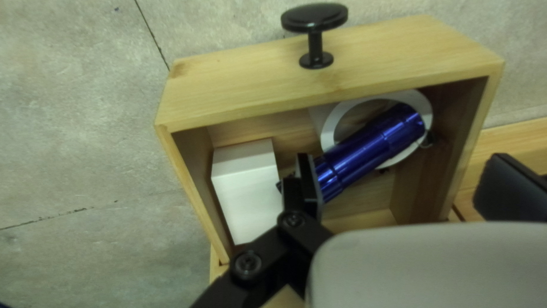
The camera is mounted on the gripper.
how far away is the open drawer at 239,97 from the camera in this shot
13.7 cm
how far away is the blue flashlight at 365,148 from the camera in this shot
17.1 cm
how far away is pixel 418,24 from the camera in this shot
16.9 cm
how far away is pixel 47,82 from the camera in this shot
18.8 cm
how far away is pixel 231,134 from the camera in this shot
21.3 cm
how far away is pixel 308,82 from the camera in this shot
13.8 cm
